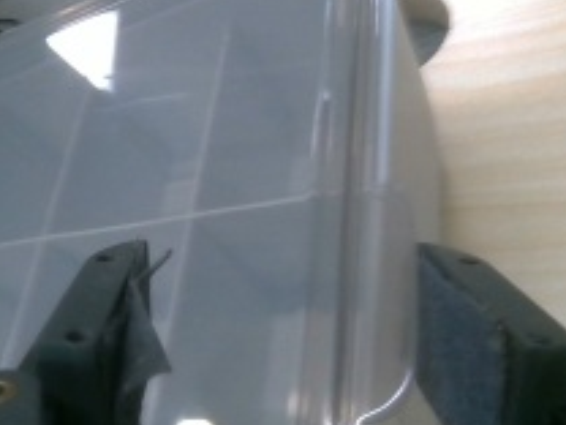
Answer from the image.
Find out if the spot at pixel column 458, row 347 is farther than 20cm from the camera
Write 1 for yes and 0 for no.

0

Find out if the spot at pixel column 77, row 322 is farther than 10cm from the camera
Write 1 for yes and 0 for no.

0

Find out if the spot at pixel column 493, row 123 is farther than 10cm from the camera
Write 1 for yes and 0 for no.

1

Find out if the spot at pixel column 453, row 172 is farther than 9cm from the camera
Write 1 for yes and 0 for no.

1

